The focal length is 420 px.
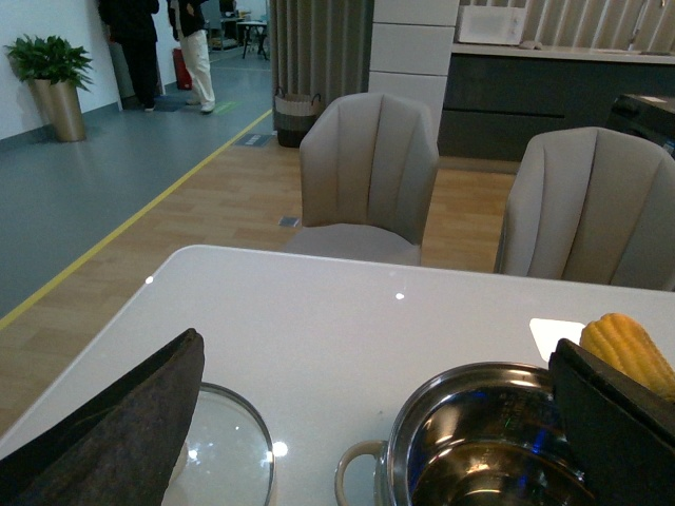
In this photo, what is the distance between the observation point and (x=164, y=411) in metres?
0.08

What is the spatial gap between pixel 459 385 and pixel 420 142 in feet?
3.46

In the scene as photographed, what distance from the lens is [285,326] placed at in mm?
646

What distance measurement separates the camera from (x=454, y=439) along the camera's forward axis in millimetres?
373

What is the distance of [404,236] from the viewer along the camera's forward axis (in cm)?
149.5

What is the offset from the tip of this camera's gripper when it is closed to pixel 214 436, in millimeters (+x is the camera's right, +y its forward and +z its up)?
(-147, 370, -178)

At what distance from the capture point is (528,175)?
106.9 centimetres

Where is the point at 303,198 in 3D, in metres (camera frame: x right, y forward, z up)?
(-0.121, 1.508, 0.217)

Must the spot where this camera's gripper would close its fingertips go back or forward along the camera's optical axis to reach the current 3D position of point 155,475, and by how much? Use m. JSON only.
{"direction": "back", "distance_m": 0.021}

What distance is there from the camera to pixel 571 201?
109.5 centimetres

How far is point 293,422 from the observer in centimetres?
49.0

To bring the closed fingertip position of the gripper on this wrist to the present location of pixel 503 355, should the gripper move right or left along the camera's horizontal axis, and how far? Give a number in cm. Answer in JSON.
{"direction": "right", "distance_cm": 22.8}

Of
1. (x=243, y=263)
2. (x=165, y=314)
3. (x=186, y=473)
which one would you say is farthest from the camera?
(x=243, y=263)

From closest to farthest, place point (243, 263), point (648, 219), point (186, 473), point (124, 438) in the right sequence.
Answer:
1. point (124, 438)
2. point (186, 473)
3. point (243, 263)
4. point (648, 219)

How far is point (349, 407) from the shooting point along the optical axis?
0.51m

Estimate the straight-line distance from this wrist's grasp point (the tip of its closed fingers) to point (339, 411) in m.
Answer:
0.43

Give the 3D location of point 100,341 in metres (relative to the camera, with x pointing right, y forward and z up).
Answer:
(-0.342, 0.606, -0.118)

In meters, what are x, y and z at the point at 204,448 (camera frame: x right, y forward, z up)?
(-0.146, 0.458, -0.207)

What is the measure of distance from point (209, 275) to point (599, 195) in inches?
38.68

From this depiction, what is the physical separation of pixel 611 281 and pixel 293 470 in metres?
1.08

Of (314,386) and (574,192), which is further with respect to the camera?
(574,192)

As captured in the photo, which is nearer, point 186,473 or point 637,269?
point 186,473

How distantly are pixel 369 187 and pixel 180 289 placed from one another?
899 mm

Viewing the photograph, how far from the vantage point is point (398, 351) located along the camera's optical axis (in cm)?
60.1

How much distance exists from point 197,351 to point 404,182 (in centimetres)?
136.2

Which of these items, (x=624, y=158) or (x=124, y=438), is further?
(x=624, y=158)

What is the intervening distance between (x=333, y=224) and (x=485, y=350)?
105.4 centimetres
